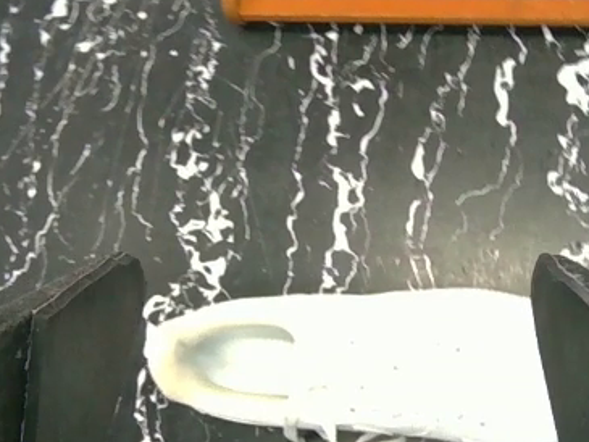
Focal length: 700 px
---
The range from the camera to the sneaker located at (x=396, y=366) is 40.2 centimeters.
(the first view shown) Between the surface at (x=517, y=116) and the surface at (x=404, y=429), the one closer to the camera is the surface at (x=404, y=429).
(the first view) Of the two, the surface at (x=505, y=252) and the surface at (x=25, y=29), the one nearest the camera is the surface at (x=505, y=252).
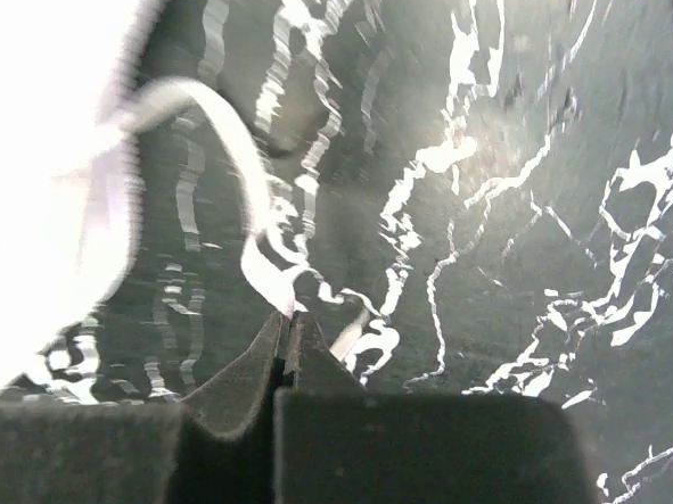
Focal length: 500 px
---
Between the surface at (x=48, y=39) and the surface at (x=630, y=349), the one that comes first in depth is the surface at (x=48, y=39).
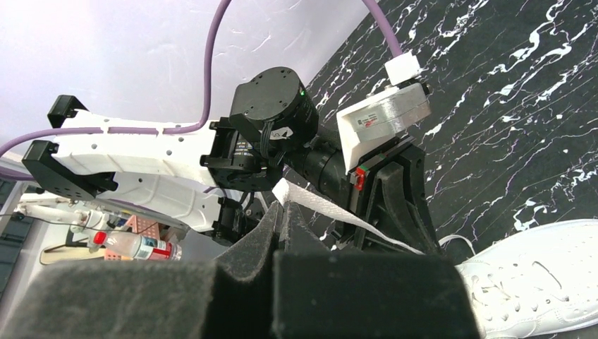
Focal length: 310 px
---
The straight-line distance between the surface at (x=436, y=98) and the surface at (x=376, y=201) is 34.7 centimeters.
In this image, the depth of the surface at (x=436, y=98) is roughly 51.1 centimeters.
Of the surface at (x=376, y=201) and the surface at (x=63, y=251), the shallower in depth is the surface at (x=376, y=201).
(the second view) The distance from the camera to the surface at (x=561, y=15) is 18.1 centimeters.
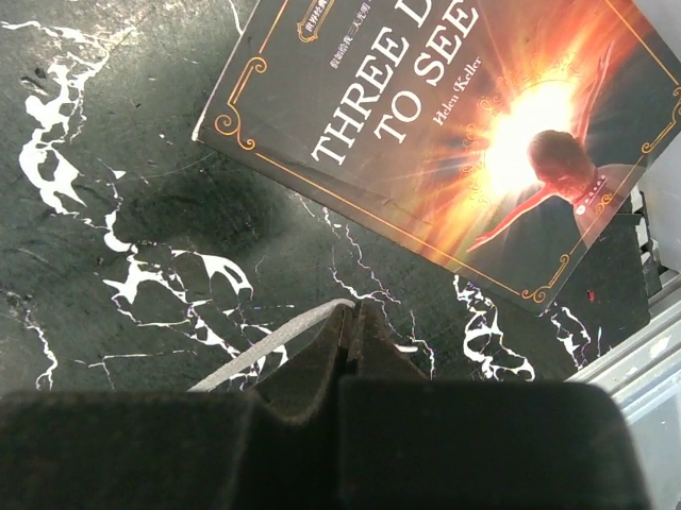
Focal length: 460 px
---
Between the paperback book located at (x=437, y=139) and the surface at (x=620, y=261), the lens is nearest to the paperback book located at (x=437, y=139).
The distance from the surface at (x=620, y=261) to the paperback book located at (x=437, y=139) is 16.3 centimeters.
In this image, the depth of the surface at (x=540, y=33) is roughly 19.4 centimeters.
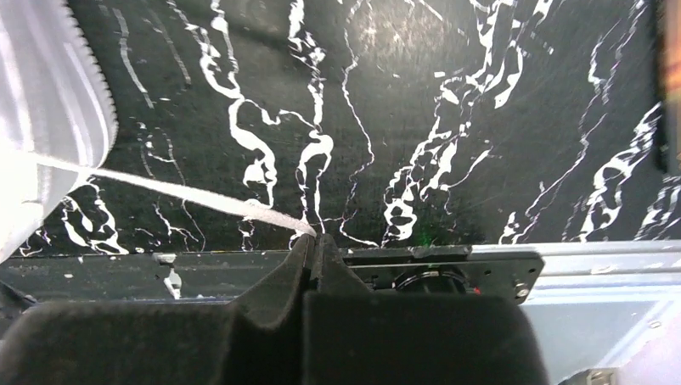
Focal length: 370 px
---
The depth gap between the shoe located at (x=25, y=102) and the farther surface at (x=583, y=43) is 6.7 centimeters.
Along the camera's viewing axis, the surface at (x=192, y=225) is 28.1 centimeters out.
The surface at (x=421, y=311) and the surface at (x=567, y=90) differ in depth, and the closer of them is the surface at (x=421, y=311).
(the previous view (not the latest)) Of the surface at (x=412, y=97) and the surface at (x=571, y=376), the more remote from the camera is the surface at (x=571, y=376).
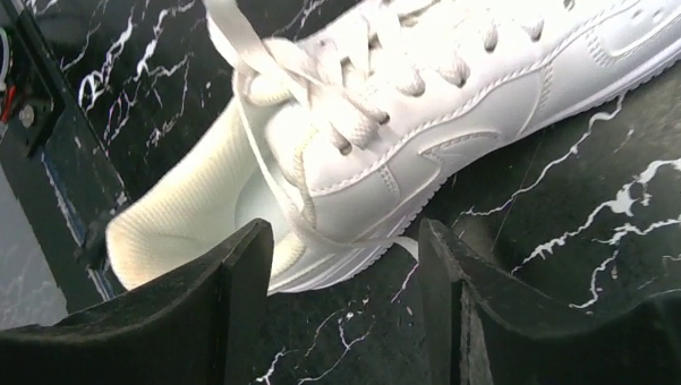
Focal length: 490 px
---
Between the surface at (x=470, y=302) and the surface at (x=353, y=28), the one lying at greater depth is the surface at (x=353, y=28).
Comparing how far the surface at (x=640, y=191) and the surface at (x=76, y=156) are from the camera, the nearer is the surface at (x=640, y=191).
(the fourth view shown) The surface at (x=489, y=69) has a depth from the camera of 19.6 centimeters.
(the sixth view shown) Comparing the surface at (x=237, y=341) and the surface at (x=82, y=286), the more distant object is the surface at (x=82, y=286).
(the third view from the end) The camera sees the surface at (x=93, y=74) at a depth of 17.1 centimeters.
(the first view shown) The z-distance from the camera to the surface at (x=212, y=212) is 55.0 centimeters.
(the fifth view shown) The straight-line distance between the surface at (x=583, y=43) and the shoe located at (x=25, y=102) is 27.5 centimeters.
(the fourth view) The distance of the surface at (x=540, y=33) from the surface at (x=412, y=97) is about 6.4 centimeters.
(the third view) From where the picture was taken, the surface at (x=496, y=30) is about 48.4 centimeters away.
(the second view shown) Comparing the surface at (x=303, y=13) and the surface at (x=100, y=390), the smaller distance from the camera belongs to the surface at (x=303, y=13).
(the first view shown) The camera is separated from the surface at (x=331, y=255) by 51.8 centimeters.
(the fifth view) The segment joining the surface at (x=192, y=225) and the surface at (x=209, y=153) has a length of 6.9 centimeters.
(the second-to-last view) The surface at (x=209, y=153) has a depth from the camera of 24.2 centimeters.
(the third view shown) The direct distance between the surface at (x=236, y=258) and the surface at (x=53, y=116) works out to 39.0 centimeters.
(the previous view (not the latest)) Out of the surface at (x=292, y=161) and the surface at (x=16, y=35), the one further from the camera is the surface at (x=292, y=161).
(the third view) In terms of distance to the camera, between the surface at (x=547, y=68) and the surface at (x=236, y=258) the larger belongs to the surface at (x=547, y=68).
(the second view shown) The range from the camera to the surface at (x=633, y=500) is 29.9 centimeters.
